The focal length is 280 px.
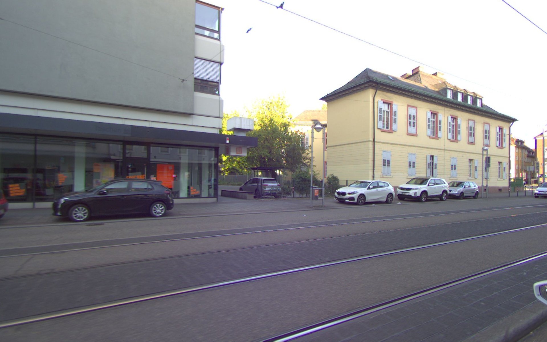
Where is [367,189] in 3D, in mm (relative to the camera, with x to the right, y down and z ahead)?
(5656, 978, 17194)

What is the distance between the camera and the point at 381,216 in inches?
406

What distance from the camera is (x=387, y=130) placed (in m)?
24.2

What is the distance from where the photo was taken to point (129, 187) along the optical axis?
10.8 m

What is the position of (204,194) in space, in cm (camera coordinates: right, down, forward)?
(-459, 136, 1825)

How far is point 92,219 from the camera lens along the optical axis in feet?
31.9

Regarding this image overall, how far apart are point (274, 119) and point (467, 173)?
24512 millimetres

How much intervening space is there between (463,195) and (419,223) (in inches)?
766

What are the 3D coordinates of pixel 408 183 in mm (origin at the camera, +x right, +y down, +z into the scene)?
(9546, 725, 20135)

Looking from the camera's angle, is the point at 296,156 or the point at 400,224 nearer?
the point at 400,224

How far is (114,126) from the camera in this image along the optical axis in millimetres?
12367

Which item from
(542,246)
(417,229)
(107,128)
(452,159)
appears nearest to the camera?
(542,246)

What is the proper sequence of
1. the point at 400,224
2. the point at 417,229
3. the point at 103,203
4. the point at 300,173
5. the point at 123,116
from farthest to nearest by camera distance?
the point at 300,173 > the point at 123,116 > the point at 103,203 > the point at 400,224 > the point at 417,229

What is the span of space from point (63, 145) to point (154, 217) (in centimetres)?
929

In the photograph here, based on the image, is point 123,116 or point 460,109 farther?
point 460,109

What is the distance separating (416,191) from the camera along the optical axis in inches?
770

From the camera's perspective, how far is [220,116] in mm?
16840

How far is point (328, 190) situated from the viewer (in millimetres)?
21721

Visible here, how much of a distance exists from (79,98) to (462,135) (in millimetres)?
34355

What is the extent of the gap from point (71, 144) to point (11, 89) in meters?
4.27

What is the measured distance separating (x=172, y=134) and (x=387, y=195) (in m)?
13.5

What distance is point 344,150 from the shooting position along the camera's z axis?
25.2m

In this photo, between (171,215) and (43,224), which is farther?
(171,215)
